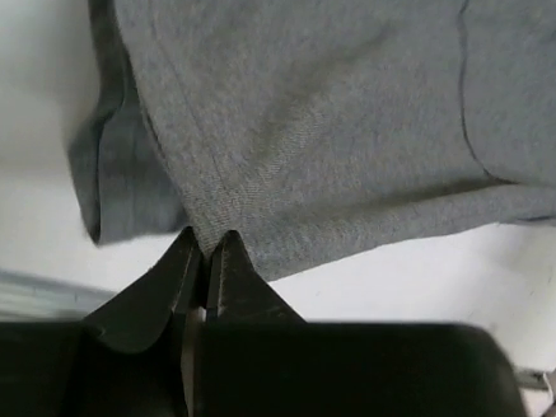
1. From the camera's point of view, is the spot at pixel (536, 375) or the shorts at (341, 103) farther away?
the spot at pixel (536, 375)
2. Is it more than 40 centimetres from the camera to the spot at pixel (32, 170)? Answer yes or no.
no
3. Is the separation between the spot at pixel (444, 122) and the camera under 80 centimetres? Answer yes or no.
yes
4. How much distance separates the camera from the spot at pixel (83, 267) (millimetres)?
about 306 millimetres
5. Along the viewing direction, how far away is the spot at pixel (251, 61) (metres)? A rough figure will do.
about 0.26 metres
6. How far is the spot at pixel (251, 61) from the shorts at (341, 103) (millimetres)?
about 61 millimetres
